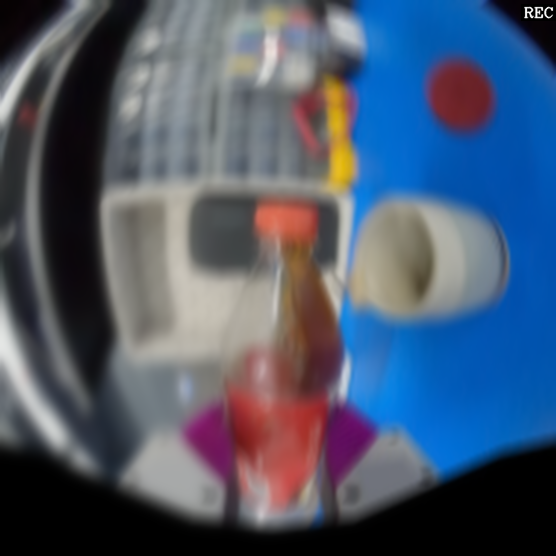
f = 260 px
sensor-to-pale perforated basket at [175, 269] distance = 15.4 inches
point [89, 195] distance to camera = 15.0 inches
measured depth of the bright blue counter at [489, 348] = 6.0 inches
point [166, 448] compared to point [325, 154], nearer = point [166, 448]
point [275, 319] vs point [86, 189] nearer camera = point [275, 319]
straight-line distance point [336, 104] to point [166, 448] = 16.0 inches
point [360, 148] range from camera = 12.7 inches
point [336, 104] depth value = 11.8 inches
